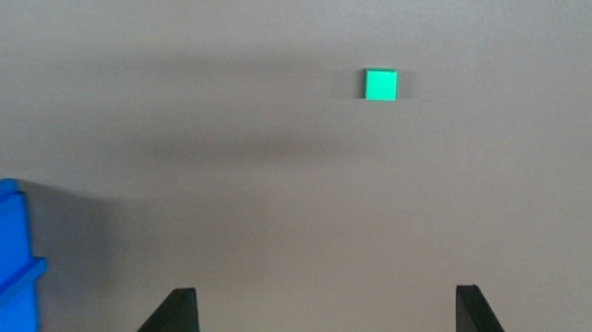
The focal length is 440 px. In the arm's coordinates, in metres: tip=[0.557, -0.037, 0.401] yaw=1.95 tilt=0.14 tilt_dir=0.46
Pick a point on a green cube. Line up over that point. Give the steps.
Green cube: at (380, 81)
Spot straight below the gripper: (340, 97)
Offset right in the image ≈ 0.049 m
Offset up in the image ≈ 0.025 m
Image right, in the arm's axes = (cos(yaw), sin(yaw)) = (cos(1.95), sin(1.95)) = (-0.370, 0.929)
Image up, in the arm's axes = (-sin(yaw), cos(yaw)) = (-0.929, -0.370)
Move = offset right × image right + offset up × image up = 0.049 × (-0.370, 0.929) + 0.025 × (-0.929, -0.370) = (-0.041, 0.036) m
Target = tip + move = (0.557, -0.037) + (-0.041, 0.036) = (0.516, -0.001) m
Distance to move = √((-0.041)² + 0.036²) = 0.055 m
Already lined up (within 0.02 m)? 0.055 ≥ 0.02, so no
